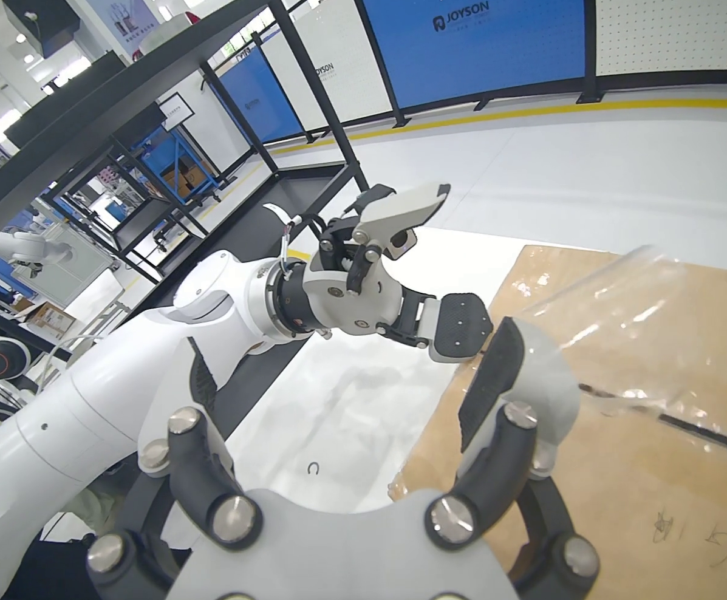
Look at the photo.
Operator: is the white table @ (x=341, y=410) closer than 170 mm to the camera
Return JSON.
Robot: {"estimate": false}
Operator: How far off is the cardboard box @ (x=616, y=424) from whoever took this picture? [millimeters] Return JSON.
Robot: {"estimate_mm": 163}
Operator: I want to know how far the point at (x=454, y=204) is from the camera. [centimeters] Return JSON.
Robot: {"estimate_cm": 164.4}
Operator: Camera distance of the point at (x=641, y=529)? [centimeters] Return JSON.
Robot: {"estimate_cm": 13.2}
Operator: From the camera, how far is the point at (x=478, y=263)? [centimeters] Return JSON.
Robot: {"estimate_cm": 49.1}
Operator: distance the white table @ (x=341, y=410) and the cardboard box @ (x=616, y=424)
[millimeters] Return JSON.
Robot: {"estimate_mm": 332}
